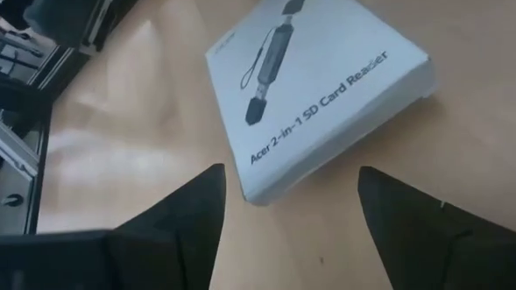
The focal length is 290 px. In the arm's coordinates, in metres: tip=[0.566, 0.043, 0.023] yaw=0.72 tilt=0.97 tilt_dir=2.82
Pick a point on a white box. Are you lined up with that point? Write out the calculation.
White box: pixel (314, 79)
Where the gripper would land, going straight down: (305, 180)
Gap right in the image: about 0.008 m
Gap up in the image: about 0.042 m
Image right, in the arm's axes = (cos(yaw), sin(yaw)) = (cos(0.72), sin(0.72)) = (0.752, 0.659)
Image up, in the arm's axes = (-sin(yaw), cos(yaw)) = (-0.659, 0.752)
Move = gap right * image right + gap up * image up = 0.008 * (0.752, 0.659) + 0.042 * (-0.659, 0.752) = (-0.022, 0.037) m
Target = tip + move = (0.566, 0.043) + (-0.022, 0.037) = (0.544, 0.080) m
Length of the move = sqrt((-0.022)^2 + 0.037^2) = 0.043 m
Lined up (within 0.02 m)? 0.043 >= 0.02, so no
